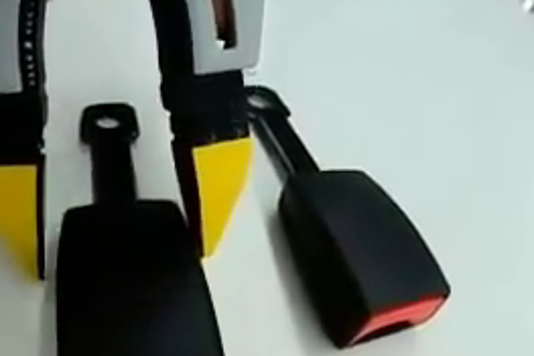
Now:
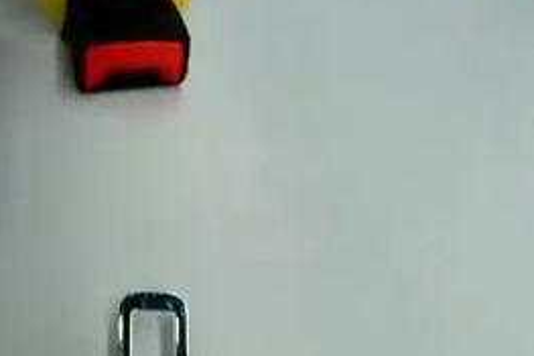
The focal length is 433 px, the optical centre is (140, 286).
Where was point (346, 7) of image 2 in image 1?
[486, 175]
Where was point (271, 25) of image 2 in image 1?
[443, 219]
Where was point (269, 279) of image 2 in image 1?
out of view
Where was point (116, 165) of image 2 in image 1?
out of view
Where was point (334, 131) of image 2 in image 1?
out of view
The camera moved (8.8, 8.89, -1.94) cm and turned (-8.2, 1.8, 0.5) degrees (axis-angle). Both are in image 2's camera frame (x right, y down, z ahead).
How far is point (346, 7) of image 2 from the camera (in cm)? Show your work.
Same point in image 1: (486, 175)
Lens distortion: too large to triangulate
Depth ≈ 23.8 cm
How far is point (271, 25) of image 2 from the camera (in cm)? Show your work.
Same point in image 1: (443, 219)
Lens distortion: too large to triangulate
Depth ≈ 21.8 cm
